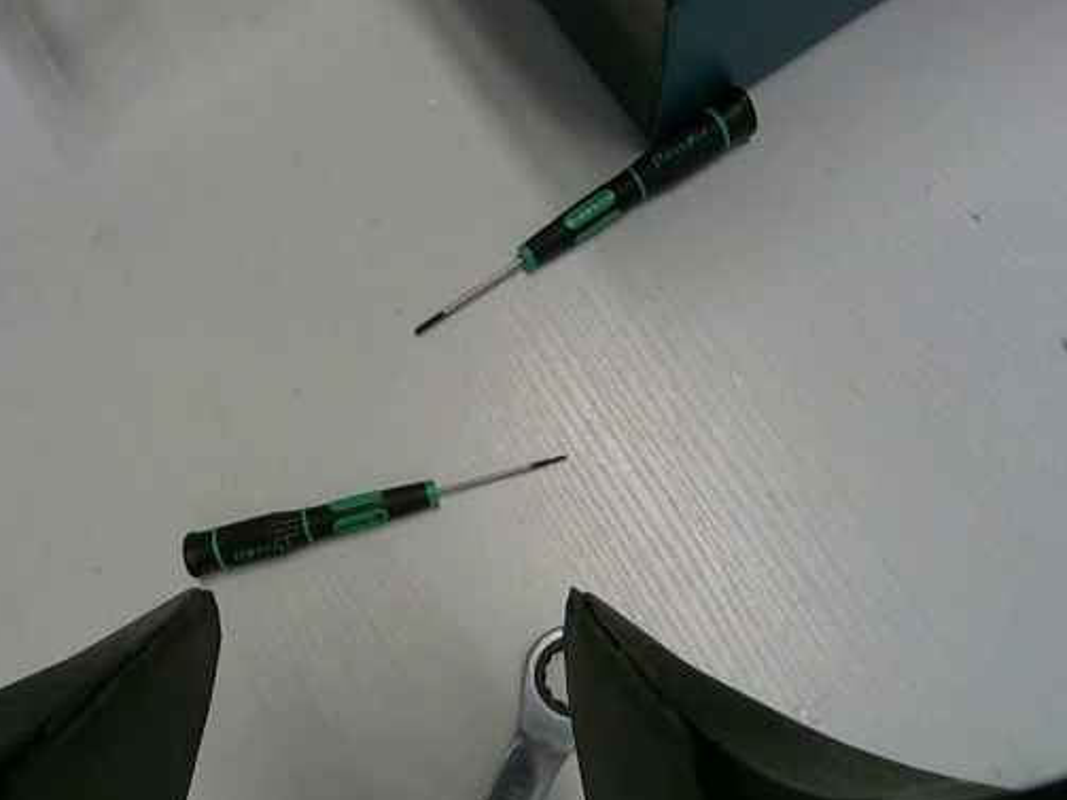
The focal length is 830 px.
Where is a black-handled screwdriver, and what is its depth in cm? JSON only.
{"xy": [728, 124], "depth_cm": 30.4}
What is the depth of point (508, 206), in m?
0.327
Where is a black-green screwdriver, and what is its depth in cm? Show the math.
Location: (281, 533)
Edges: (185, 557), (532, 473)
Size in the image = sqrt((532 - 185)^2 + (557 - 473)^2) = 357 px
True size: about 13.5 cm
Distance = focal length * true size / size in the image = 830 * 13.5 / 357 = 31.4 cm
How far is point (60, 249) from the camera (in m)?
0.360
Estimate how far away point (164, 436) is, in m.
0.339
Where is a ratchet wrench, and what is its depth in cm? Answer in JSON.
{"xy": [544, 739], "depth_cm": 29.3}
